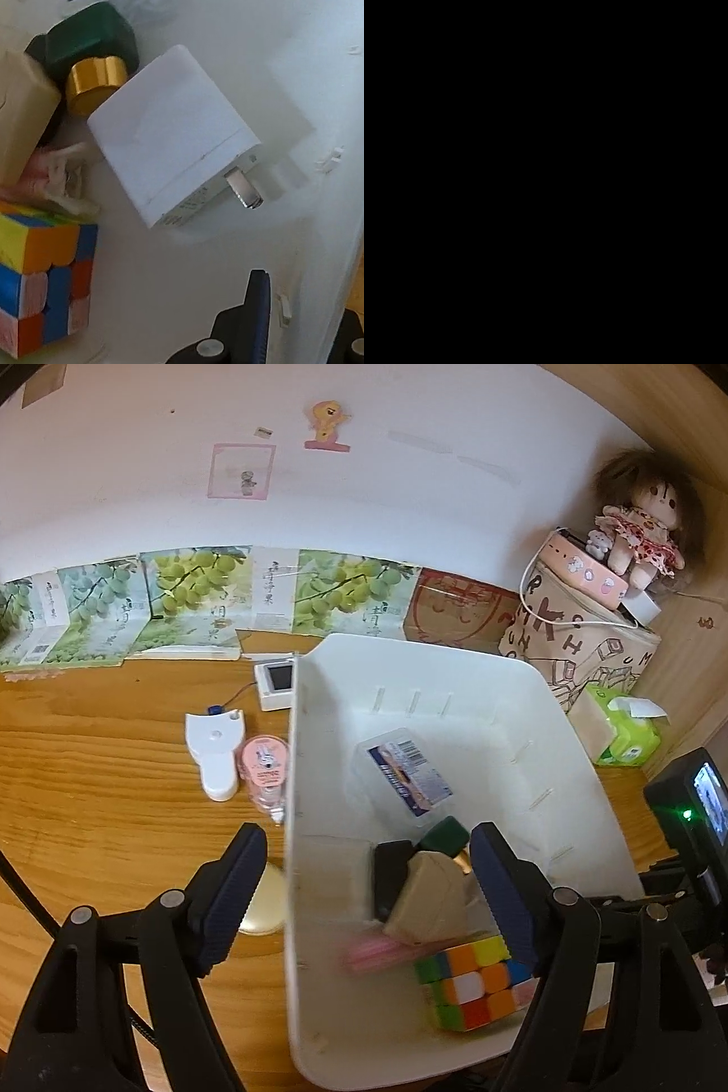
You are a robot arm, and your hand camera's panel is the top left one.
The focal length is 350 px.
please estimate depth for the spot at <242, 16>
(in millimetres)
162 millimetres
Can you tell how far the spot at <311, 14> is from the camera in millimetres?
150 millimetres
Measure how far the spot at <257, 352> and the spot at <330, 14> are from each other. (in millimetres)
155 millimetres
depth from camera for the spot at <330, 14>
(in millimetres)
146 millimetres
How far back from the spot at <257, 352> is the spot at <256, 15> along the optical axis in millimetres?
85 millimetres
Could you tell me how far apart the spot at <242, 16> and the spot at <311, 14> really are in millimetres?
35 millimetres
